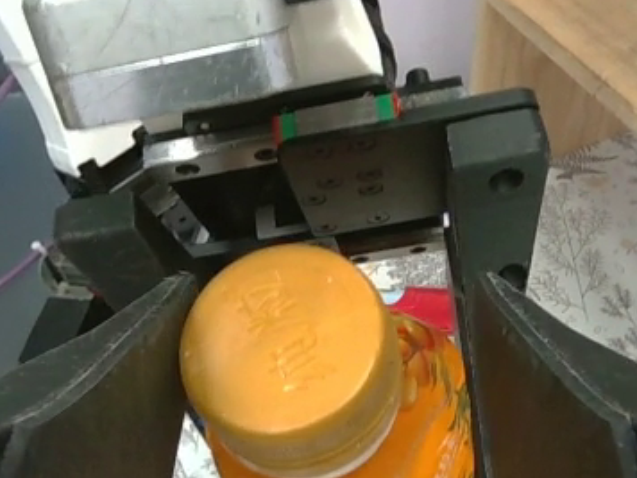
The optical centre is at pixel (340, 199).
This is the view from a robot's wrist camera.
Write the position of the orange bottle relative to the camera as x, y, z, in cm, using the axes x right, y up, z forward.
-0.2, -3.3, 11.7
